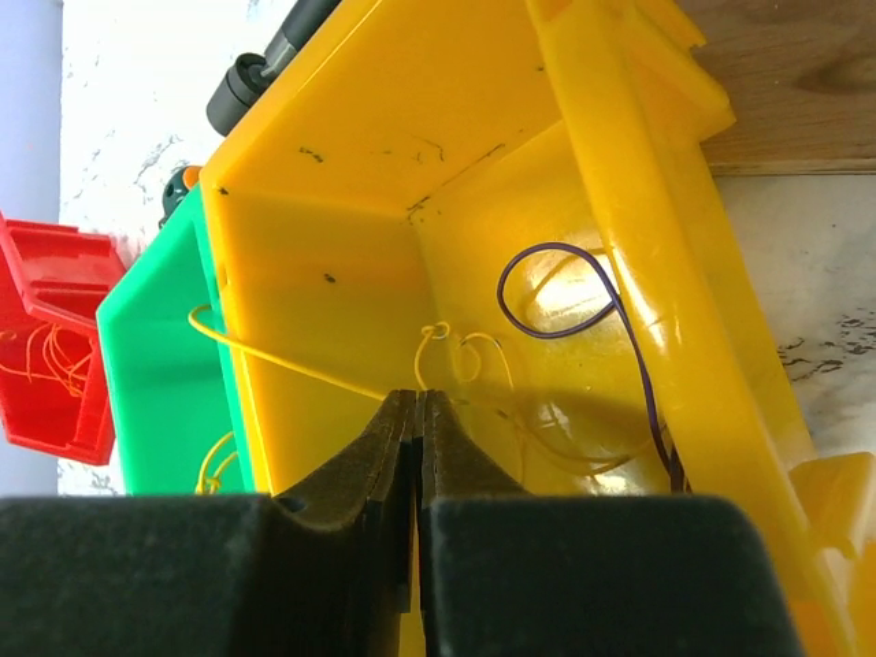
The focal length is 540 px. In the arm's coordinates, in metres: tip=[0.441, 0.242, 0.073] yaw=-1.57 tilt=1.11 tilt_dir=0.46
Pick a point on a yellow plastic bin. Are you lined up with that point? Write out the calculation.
Yellow plastic bin: at (435, 137)
Where the gripper would land, going straight down: (499, 396)
Gap right in the image ≈ 0.004 m
Gap up in the image ≈ 0.075 m
Image right, in the arm's axes = (cos(yaw), sin(yaw)) = (cos(-1.57), sin(-1.57)) = (0.001, -1.000)
Image up, in the arm's axes = (-sin(yaw), cos(yaw)) = (1.000, 0.001)
Move = gap right * image right + gap up * image up = 0.004 * (0.001, -1.000) + 0.075 * (1.000, 0.001) = (0.075, -0.004) m
Goal = tip + move = (0.441, 0.242) + (0.075, -0.004) = (0.516, 0.238) m
Length of the move = sqrt(0.075^2 + (-0.004)^2) = 0.075 m
Lined up (within 0.02 m)? 0.075 >= 0.02, so no
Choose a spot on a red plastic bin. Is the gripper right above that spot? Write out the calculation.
Red plastic bin: at (59, 270)
Where the gripper would land, going straight down: (499, 396)
Gap right in the image ≈ -0.355 m
Gap up in the image ≈ 0.080 m
Image right, in the arm's axes = (cos(yaw), sin(yaw)) = (cos(-1.57), sin(-1.57)) = (0.001, -1.000)
Image up, in the arm's axes = (-sin(yaw), cos(yaw)) = (1.000, 0.001)
Move = gap right * image right + gap up * image up = -0.355 * (0.001, -1.000) + 0.080 * (1.000, 0.001) = (0.080, 0.355) m
Goal = tip + move = (0.441, 0.242) + (0.080, 0.355) = (0.521, 0.597) m
Length of the move = sqrt(0.080^2 + 0.355^2) = 0.364 m
Lined up (within 0.02 m)? 0.364 >= 0.02, so no
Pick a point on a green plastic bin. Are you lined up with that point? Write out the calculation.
Green plastic bin: at (174, 403)
Where the gripper would land, going straight down: (499, 396)
Gap right in the image ≈ -0.145 m
Gap up in the image ≈ -0.006 m
Image right, in the arm's axes = (cos(yaw), sin(yaw)) = (cos(-1.57), sin(-1.57)) = (0.001, -1.000)
Image up, in the arm's axes = (-sin(yaw), cos(yaw)) = (1.000, 0.001)
Move = gap right * image right + gap up * image up = -0.145 * (0.001, -1.000) + (-0.006) * (1.000, 0.001) = (-0.006, 0.145) m
Goal = tip + move = (0.441, 0.242) + (-0.006, 0.145) = (0.435, 0.387) m
Length of the move = sqrt((-0.006)^2 + 0.145^2) = 0.145 m
Lined up (within 0.02 m)? 0.145 >= 0.02, so no
